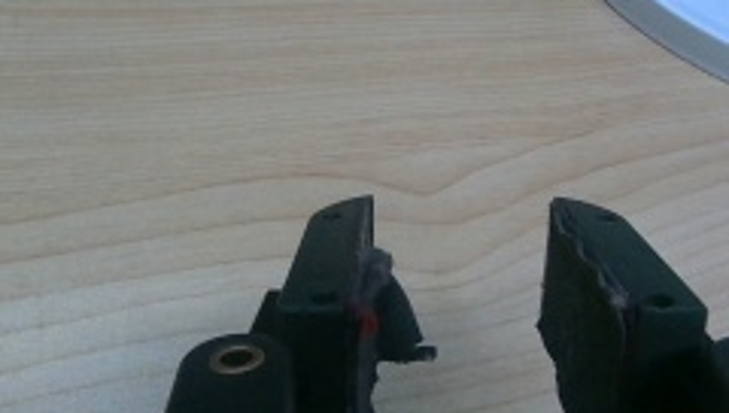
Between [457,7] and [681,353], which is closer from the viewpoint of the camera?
[681,353]

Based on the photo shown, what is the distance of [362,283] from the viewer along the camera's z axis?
0.087 m

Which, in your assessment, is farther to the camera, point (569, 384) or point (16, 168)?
point (16, 168)

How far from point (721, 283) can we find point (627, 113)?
63 mm

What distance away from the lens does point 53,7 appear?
0.701 ft

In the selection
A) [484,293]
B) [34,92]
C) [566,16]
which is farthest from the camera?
[566,16]

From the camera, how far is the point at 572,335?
9.0 cm

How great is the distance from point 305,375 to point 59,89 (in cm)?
14.9

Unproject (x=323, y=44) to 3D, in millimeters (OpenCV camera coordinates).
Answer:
(-13, -51, 213)

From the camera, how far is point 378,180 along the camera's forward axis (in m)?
0.179

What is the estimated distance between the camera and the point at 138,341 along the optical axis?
145 millimetres

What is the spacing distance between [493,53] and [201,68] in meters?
0.093

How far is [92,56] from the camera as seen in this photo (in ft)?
0.660

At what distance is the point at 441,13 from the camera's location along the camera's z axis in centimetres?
22.8

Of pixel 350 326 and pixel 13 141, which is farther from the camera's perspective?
pixel 13 141

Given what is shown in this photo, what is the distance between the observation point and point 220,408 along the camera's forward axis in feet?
0.213

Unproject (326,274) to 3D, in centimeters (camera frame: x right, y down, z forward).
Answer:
(-0.5, 0.9, 8.3)

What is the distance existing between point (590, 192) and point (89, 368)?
0.440 feet

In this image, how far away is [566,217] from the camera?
0.319 feet

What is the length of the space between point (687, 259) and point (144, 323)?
13.7 centimetres

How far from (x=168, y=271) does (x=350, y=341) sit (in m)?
0.091

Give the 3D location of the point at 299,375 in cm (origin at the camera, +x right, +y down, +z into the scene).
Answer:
(-0.8, 2.0, 7.8)

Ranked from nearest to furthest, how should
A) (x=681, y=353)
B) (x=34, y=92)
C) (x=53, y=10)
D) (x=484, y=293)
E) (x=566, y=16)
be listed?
(x=681, y=353) < (x=484, y=293) < (x=34, y=92) < (x=53, y=10) < (x=566, y=16)
